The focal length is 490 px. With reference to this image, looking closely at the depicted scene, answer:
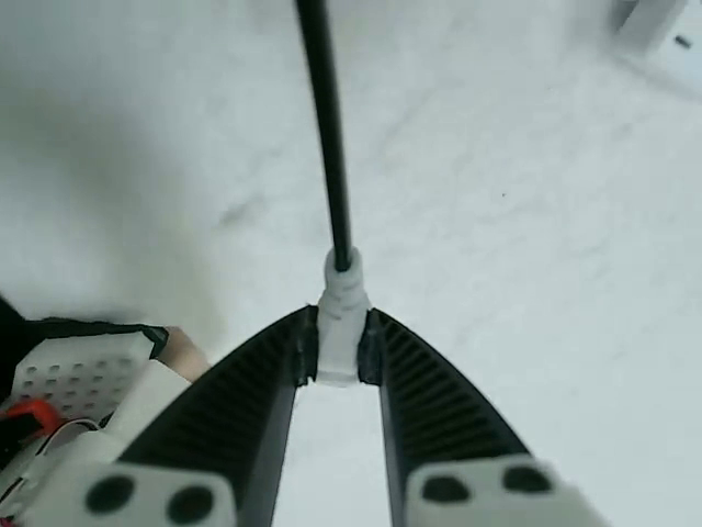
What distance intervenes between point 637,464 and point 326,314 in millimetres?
233

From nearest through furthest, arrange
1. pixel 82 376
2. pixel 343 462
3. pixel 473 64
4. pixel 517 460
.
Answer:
pixel 517 460 → pixel 473 64 → pixel 82 376 → pixel 343 462

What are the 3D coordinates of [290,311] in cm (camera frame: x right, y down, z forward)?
(-3.3, 2.2, 22.9)

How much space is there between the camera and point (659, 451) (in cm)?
26.6

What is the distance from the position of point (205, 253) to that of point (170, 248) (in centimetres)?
1.5

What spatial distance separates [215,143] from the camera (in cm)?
19.6

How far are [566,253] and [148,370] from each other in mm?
191

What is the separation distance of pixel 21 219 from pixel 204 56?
107 mm

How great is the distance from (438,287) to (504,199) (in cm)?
4.8

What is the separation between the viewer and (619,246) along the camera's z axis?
0.700 ft

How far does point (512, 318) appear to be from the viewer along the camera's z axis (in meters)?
0.230

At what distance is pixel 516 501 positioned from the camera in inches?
2.84

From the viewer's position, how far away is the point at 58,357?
0.735 feet

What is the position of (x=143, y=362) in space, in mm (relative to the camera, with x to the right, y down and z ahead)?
(-99, 45, 227)

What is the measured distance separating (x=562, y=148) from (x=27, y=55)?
0.205 metres

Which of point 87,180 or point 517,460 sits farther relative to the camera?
point 87,180

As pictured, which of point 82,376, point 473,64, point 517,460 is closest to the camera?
point 517,460

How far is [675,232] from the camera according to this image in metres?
0.210

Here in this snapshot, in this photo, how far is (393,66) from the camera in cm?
18.2

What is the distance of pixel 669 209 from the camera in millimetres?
206

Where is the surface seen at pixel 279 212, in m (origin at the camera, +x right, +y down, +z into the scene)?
(-0.034, -0.022, 0.208)

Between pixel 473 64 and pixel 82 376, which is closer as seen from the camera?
pixel 473 64
